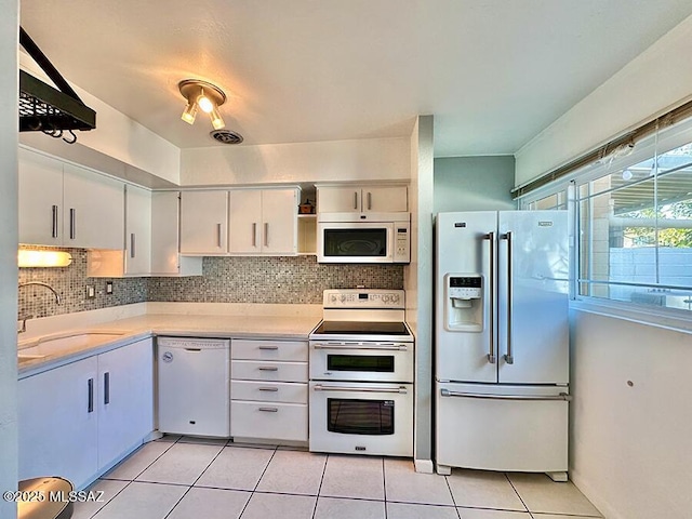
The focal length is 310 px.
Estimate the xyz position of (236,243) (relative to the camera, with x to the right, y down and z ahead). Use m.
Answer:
(-0.98, -0.14, 2.79)

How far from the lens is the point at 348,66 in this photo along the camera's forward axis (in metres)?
1.62

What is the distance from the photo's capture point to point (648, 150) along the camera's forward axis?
1.59 m

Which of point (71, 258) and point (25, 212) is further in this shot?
point (71, 258)

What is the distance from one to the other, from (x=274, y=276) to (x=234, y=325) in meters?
0.66

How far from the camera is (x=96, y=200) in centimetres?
230

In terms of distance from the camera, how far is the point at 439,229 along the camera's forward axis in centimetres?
212

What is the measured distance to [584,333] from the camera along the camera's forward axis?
195 cm

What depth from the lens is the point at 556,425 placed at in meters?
2.02

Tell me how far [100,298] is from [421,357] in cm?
268

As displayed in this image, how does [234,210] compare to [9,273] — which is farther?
[234,210]

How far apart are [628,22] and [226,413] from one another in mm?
3193

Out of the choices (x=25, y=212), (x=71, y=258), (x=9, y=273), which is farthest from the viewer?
(x=71, y=258)

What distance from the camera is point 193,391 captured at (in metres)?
2.42

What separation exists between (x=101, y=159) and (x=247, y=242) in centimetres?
114

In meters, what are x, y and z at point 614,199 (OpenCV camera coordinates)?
(1.59, -0.36, 1.86)

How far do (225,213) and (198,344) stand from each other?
3.72 ft

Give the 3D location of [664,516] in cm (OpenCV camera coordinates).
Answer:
(143, 115, 141)

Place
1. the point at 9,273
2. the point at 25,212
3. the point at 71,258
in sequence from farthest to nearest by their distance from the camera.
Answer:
the point at 71,258 → the point at 25,212 → the point at 9,273

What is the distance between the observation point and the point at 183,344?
96.0 inches

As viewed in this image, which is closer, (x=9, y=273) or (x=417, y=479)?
(x=9, y=273)

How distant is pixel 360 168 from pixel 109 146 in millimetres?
1731

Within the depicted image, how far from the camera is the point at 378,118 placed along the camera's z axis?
2.20 metres
